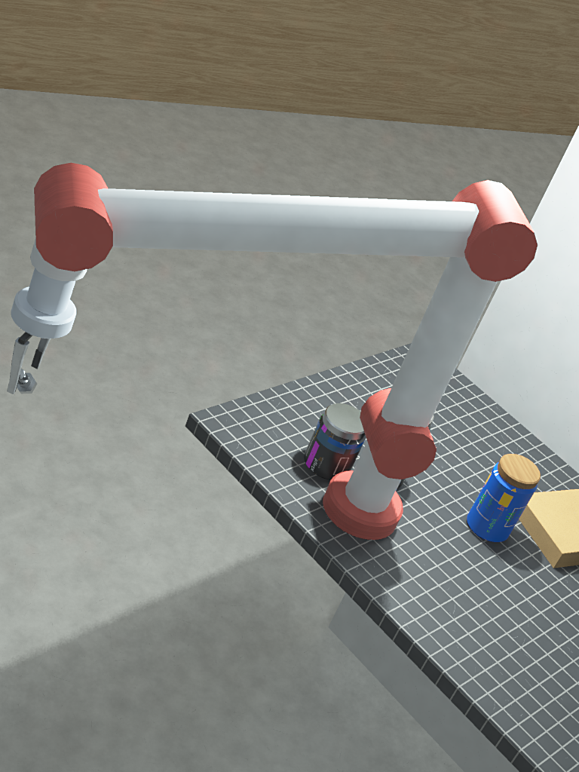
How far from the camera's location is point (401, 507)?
6.277ft

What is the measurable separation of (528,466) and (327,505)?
0.312 m

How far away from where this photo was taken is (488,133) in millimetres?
5778

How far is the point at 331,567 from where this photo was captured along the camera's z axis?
6.024 feet

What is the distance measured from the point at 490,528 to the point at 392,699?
1119 millimetres

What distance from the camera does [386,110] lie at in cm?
548.7

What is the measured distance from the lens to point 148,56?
481.8cm

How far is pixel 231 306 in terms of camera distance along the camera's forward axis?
157.91 inches

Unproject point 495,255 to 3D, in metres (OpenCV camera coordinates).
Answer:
(0.258, -0.164, 1.597)

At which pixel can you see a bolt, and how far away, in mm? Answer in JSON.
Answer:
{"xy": [26, 383], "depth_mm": 1653}

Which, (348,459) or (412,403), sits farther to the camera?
(348,459)

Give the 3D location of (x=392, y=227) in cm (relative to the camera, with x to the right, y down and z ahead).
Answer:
(12.6, -19.5, 156.7)

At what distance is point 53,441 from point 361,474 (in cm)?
157.7

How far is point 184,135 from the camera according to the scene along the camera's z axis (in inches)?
189.71

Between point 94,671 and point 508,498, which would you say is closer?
point 508,498

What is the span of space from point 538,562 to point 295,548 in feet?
4.362

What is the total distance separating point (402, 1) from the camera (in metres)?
5.142

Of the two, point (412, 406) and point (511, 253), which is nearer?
point (511, 253)
